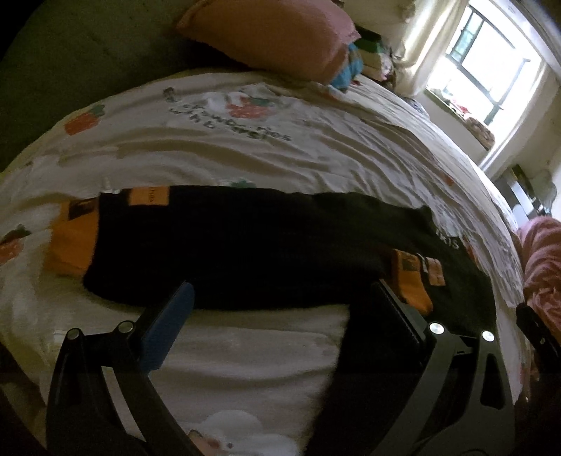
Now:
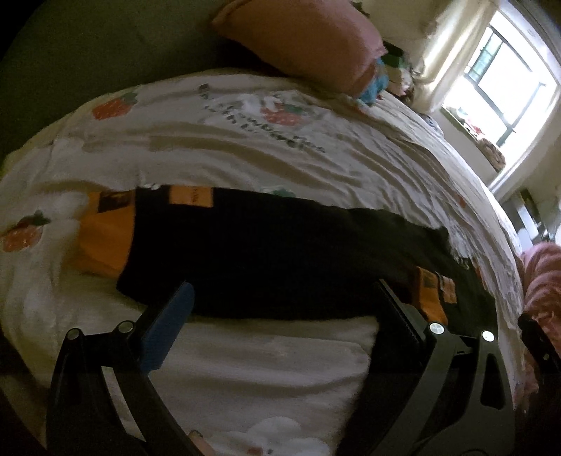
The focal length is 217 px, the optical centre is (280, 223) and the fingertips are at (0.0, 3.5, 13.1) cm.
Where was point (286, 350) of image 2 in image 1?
[240, 342]
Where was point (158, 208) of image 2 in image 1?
[122, 211]
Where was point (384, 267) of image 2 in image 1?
[354, 252]
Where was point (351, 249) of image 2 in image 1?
[313, 235]
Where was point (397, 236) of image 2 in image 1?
[369, 219]
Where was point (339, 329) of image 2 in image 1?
[301, 318]
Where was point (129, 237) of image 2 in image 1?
[93, 240]
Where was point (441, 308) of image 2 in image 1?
[425, 292]
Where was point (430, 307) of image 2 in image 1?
[411, 292]
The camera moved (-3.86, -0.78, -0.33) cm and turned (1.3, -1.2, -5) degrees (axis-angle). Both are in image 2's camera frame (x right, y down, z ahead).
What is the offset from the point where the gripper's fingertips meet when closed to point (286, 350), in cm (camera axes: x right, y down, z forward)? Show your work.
Same point in image 1: (240, 342)
Lens distortion: too large to triangulate
Depth by eye ≈ 14.2 cm
Right of the camera ≈ 0.5 cm
Down from the camera ≈ 9.5 cm
Offset = (right, down, depth) - fingertips = (0.5, 9.5, 14.2) - (0.0, 3.5, 13.1) = (0.5, 6.0, 1.1) cm
Between the fingers? no
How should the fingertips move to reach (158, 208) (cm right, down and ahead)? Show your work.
Same point in image 1: (122, 211)
Lens distortion: too large to triangulate
Depth by eye ≈ 16.6 cm
Right of the camera ≈ -10.6 cm
Down from the camera ≈ -1.3 cm
Offset = (right, down, depth) - fingertips = (-10.6, -1.3, 16.6) - (0.0, 3.5, 13.1) = (-10.6, -4.8, 3.5) cm
Between the fingers? no
